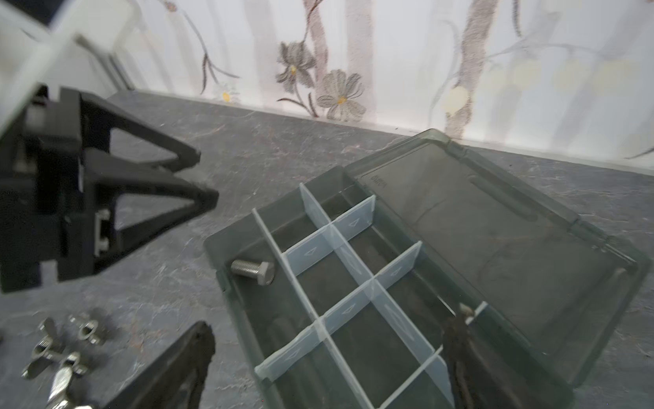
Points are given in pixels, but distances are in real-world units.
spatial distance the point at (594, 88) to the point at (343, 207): 37.0 cm.
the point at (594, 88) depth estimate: 36.1 cm.
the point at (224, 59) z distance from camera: 52.9 cm.
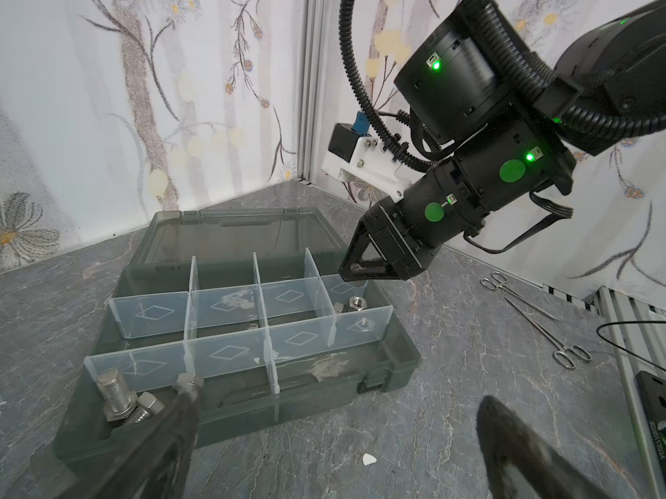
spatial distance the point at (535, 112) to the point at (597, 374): 37.1 cm.
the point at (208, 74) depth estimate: 51.5 cm.
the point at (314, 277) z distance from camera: 34.1 cm.
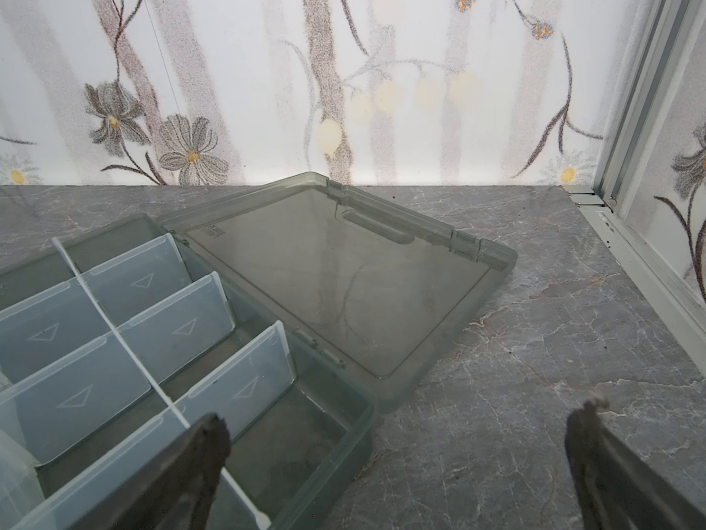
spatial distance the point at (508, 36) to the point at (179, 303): 41.9 cm.
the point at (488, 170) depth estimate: 44.8 cm.
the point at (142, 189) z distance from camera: 52.1 cm.
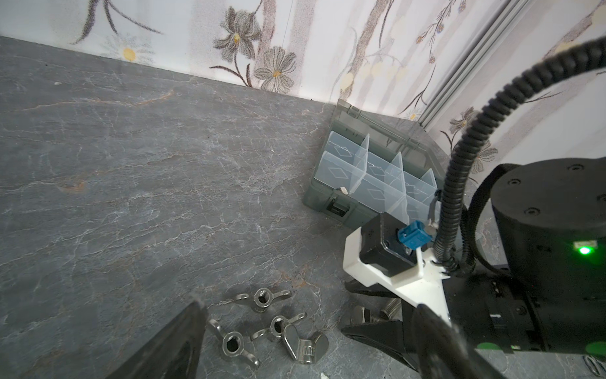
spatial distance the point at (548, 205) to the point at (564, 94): 68.4 cm.
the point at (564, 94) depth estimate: 51.9 cm.
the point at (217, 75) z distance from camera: 47.6 cm.
